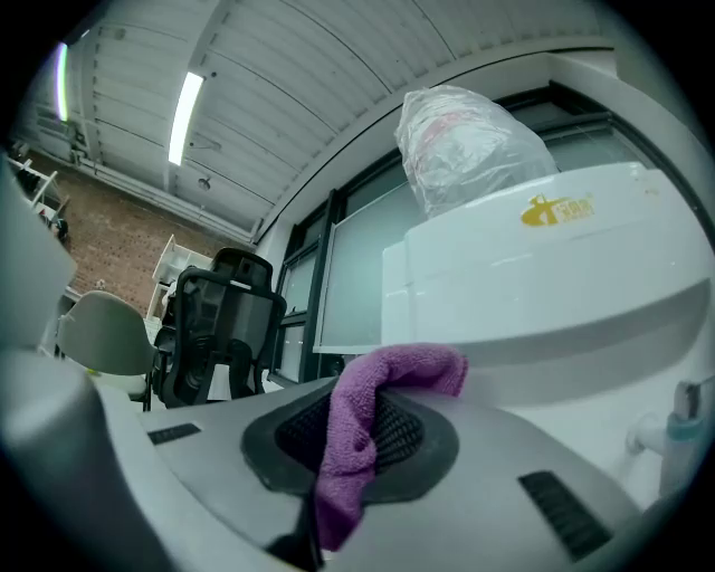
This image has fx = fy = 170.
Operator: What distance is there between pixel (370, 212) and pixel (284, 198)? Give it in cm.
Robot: 149.1 centimetres
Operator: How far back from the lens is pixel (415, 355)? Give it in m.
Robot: 0.088 metres
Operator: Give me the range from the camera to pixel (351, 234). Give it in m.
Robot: 1.423 metres
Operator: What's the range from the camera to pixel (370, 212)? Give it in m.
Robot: 1.339 metres
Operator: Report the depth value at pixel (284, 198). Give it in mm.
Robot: 2076 millimetres
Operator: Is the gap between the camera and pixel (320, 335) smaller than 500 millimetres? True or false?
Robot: False
